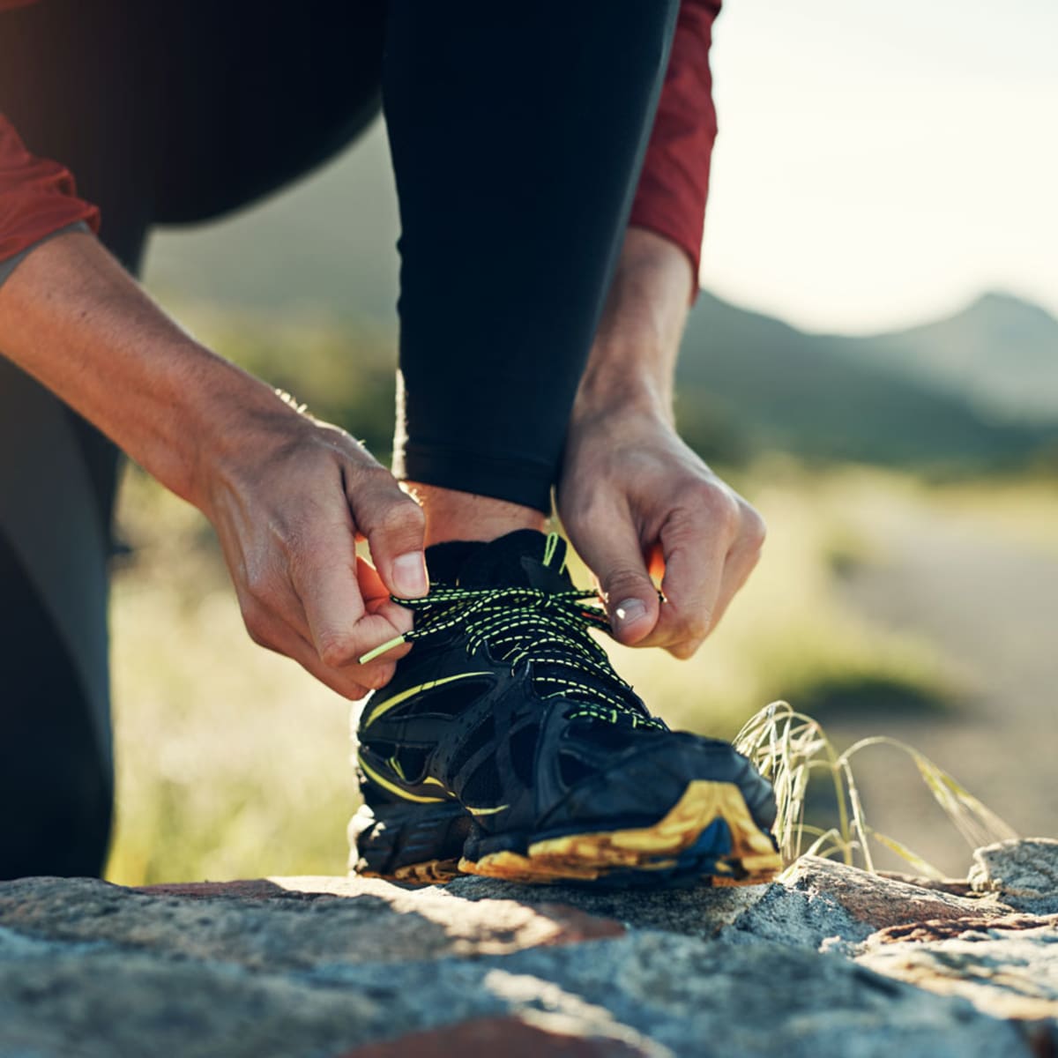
The depth of the black running shoe is 0.902 m.
The distance from the camera to the shoe sole @ (607, 856) is 0.846 m.
Point (688, 749) is at a depth of 0.849 m.
The camera's distance to point (438, 727) comes out to 0.994 m.
The distance between the lens and point (539, 689) is 0.955 m.
The scene depth at point (162, 346) is 0.991 m.
